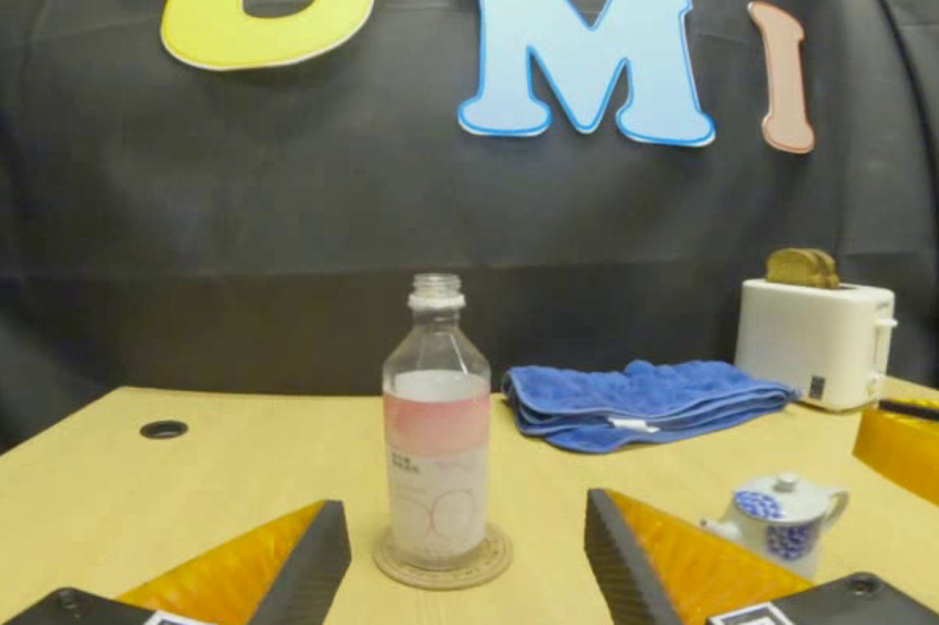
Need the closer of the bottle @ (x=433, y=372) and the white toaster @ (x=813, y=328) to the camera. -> Looks like the bottle.
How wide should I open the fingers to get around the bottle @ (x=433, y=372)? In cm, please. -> I'd put it at 5.8 centimeters.
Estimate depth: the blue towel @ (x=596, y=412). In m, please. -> Close to 0.508 meters.
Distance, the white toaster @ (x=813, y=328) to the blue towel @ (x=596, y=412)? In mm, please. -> It comes to 327 millimeters.
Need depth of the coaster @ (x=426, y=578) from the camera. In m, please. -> It's roughly 0.271 meters from the lens.
